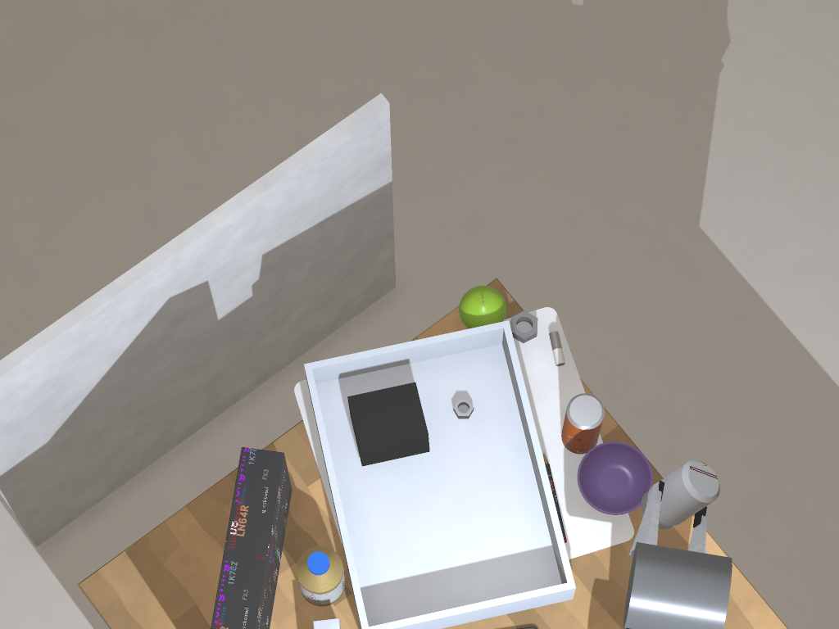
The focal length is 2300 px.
Ranking the bowl at column 614, row 477 and point column 127, row 540 by depth, the farther comes out as point column 127, row 540.
In the depth comparison of the box at column 388, row 423 and point column 151, row 450, the closer one is the box at column 388, row 423.
From where the picture was taken, the battery at column 556, row 348 is about 3.3 m away.
The distance from the camera to the nut at column 461, row 403 is 3.3 m.
